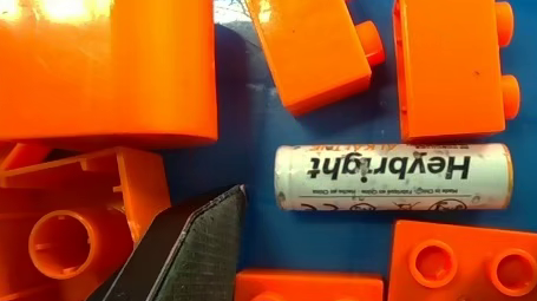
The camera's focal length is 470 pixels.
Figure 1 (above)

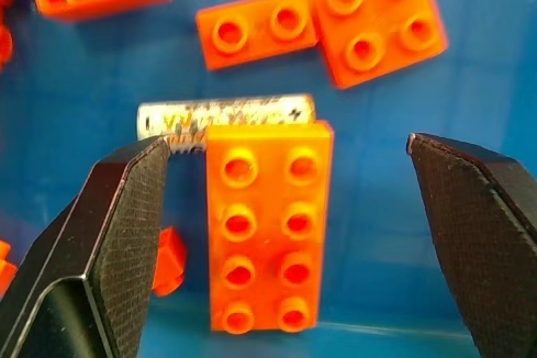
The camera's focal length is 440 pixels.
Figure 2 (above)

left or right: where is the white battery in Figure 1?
right

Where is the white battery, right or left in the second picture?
left

